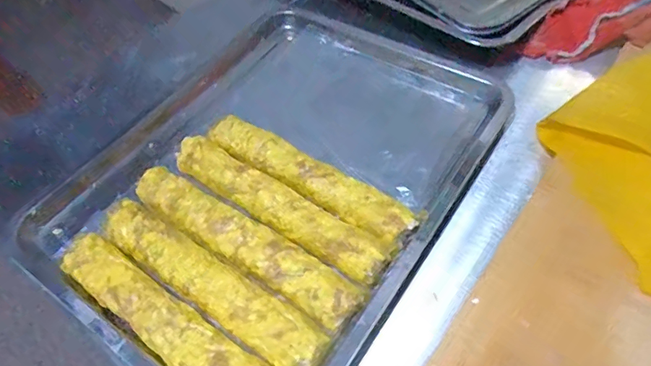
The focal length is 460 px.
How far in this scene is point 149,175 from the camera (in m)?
0.429

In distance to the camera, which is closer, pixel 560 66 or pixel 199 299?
pixel 199 299

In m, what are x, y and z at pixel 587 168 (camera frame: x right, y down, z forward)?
(0.232, -0.013, 0.408)

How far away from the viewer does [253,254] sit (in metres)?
0.380

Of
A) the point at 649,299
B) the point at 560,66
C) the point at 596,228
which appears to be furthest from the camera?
the point at 560,66

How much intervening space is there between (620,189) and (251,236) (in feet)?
1.033

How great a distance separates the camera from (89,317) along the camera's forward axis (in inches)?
14.06

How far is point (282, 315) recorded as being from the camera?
13.51 inches

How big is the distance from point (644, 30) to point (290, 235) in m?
0.457

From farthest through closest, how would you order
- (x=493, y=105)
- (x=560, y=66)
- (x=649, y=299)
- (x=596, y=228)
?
(x=560, y=66) > (x=493, y=105) > (x=596, y=228) > (x=649, y=299)

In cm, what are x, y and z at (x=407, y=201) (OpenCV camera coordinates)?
(7.6, 1.7, 42.6)

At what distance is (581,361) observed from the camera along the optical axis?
316 mm

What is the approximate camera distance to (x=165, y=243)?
381 millimetres

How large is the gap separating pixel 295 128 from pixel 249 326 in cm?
22.9

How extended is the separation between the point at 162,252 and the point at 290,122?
199 mm

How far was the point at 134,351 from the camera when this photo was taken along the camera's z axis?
345 mm

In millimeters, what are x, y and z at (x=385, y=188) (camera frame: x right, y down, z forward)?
(57, 5, 437)

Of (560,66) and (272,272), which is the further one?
(560,66)

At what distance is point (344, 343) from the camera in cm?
33.6

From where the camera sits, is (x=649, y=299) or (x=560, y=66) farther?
(x=560, y=66)

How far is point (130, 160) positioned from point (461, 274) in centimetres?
34.8

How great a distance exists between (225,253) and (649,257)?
1.102 ft

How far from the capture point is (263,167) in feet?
1.433
